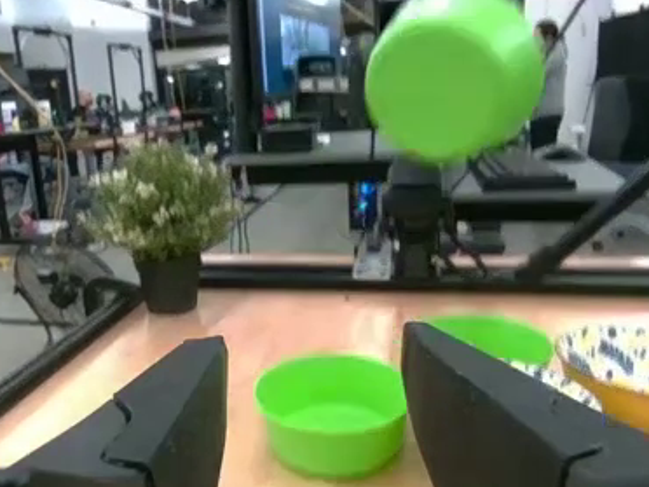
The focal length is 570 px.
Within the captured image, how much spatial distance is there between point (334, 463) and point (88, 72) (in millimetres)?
5357

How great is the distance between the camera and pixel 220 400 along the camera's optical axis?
9.2 centimetres

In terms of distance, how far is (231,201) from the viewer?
68.9 cm

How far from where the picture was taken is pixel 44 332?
276.1 centimetres

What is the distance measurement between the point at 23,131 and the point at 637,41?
166.65 inches

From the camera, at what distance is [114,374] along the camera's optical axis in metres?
0.550

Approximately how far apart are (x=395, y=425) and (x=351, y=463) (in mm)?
41

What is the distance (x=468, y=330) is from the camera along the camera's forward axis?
0.542 m

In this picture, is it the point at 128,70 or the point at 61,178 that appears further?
the point at 128,70

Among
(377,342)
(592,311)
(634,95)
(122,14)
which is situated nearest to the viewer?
(377,342)

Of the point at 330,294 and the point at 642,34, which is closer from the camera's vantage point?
the point at 330,294

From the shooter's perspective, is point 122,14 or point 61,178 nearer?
point 61,178

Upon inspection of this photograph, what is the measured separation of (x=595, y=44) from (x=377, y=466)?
167.86 inches

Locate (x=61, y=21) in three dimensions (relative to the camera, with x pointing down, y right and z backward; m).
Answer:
(-2.033, -2.406, -4.901)

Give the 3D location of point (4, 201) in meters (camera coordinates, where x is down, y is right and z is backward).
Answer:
(-0.341, -2.597, -4.292)

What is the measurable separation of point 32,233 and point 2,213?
0.277m

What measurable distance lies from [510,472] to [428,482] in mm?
354

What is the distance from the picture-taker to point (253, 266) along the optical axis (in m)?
0.852

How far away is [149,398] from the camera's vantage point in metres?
0.072

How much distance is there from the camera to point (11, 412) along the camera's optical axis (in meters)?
0.474

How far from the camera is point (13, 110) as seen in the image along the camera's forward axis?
4025 mm

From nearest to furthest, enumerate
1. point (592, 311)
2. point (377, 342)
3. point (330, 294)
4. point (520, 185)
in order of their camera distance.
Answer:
point (377, 342)
point (592, 311)
point (330, 294)
point (520, 185)

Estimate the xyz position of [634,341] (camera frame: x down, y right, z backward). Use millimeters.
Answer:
(82, 258, -506)
